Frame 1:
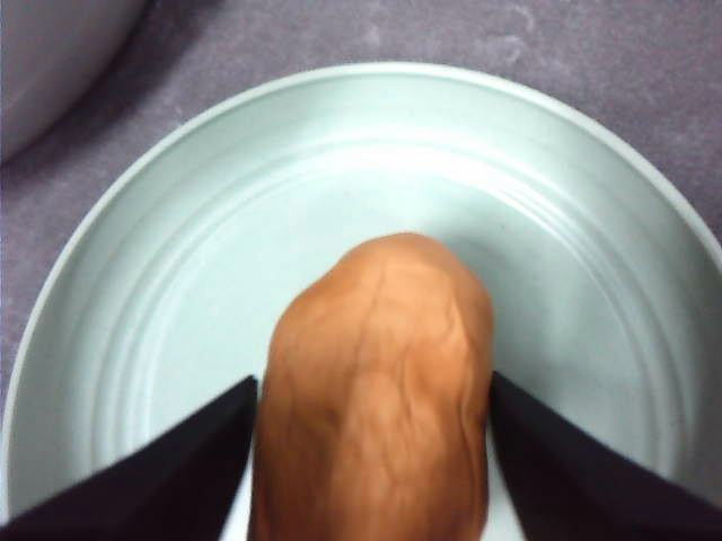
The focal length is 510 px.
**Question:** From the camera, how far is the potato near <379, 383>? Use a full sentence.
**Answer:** Relative to the camera, the potato near <379, 383> sits at a depth of 95 mm.

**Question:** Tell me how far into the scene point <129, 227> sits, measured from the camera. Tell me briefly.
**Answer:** The z-distance from the camera to point <129, 227> is 162 mm.

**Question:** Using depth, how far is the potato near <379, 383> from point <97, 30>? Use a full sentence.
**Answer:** The segment joining the potato near <379, 383> and point <97, 30> has a length of 155 mm.

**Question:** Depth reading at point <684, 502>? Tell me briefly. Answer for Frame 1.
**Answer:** Point <684, 502> appears at a camera distance of 73 mm.

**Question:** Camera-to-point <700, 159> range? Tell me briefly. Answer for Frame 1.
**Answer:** The depth at point <700, 159> is 154 mm.

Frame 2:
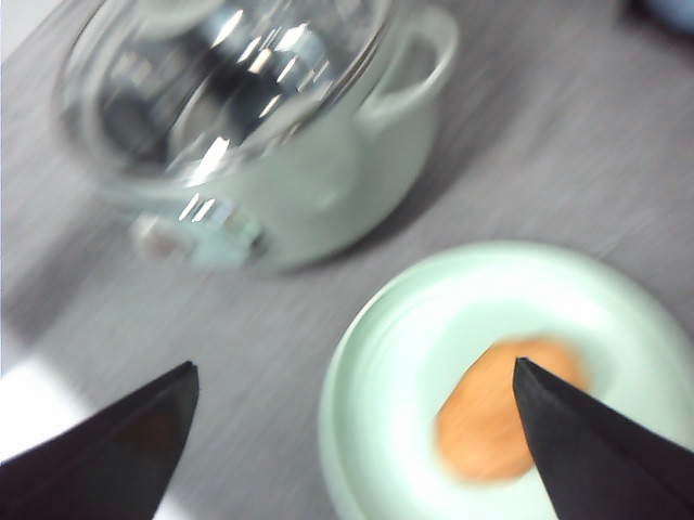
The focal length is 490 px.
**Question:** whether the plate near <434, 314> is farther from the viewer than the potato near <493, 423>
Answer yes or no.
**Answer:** Yes

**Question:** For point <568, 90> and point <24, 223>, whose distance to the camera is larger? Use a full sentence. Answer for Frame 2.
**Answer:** Of point <568, 90> and point <24, 223>, the one farther from the camera is point <24, 223>.

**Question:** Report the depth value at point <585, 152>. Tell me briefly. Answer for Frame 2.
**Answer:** The z-distance from the camera to point <585, 152> is 345 mm.

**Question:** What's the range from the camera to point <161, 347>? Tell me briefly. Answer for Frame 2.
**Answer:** The distance from the camera to point <161, 347> is 385 mm.

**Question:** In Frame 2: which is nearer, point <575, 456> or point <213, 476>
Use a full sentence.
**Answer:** In the comparison between point <575, 456> and point <213, 476>, the closer to the camera is point <575, 456>.

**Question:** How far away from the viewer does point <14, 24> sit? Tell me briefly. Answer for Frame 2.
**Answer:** The depth of point <14, 24> is 669 mm.

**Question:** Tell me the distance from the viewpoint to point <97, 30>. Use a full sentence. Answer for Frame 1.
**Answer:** From where the picture was taken, point <97, 30> is about 169 mm away.

